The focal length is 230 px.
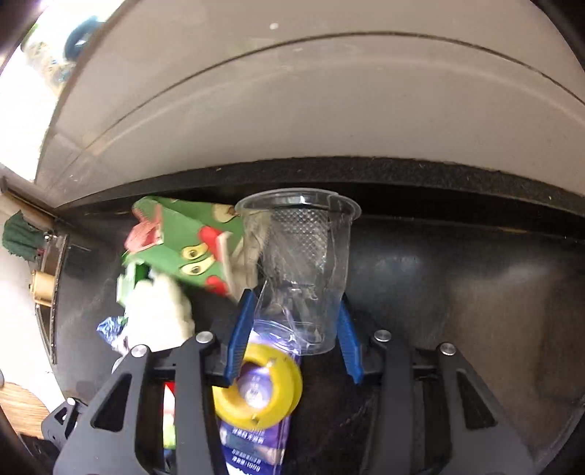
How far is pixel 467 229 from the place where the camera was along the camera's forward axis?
0.383 feet

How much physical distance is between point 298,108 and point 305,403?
16.4cm

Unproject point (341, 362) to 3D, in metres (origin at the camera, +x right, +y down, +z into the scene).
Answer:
(0.029, 0.074, 0.118)

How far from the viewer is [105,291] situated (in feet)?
0.71

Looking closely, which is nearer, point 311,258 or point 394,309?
point 311,258

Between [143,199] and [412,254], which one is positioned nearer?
[412,254]

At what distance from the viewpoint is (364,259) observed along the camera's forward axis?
13.5 centimetres

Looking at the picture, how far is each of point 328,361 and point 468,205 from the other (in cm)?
12.5

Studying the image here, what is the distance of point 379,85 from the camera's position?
65 millimetres

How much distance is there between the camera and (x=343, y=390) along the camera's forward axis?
0.11m

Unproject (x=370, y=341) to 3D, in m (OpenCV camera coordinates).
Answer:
(0.029, 0.039, 0.075)

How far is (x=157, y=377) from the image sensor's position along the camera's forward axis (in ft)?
0.19

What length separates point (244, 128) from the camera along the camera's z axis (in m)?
0.10

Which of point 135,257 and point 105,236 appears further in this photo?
point 105,236

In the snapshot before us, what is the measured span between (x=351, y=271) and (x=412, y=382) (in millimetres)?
88

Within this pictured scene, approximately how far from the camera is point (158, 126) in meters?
0.11

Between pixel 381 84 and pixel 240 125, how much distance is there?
0.233 feet

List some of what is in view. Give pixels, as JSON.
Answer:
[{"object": "clear plastic cup", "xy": [304, 267]}]
